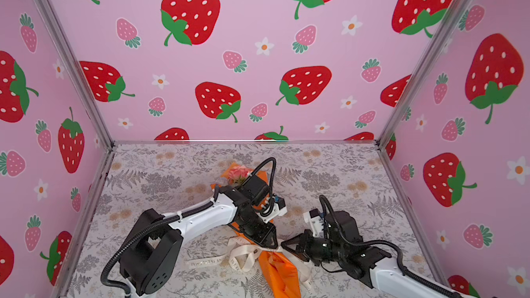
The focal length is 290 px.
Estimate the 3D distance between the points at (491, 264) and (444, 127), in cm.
41.5
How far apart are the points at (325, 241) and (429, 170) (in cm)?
52.9
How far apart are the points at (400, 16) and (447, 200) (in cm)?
59.2
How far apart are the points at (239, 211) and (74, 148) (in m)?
0.696
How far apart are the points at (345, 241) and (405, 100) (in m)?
0.728
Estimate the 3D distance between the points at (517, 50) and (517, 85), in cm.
8.6
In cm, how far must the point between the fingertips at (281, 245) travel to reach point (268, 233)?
9.7
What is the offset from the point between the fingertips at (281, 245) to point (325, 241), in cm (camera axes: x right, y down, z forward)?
9.5, -3.5, -9.6
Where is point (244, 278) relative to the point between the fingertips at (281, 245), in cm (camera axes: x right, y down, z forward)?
-10.5, 11.2, 4.2
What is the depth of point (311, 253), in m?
0.744
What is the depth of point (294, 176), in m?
1.134
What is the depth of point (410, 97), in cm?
107.1
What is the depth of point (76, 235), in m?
1.009
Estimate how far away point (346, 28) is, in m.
0.915
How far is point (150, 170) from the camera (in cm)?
115.1
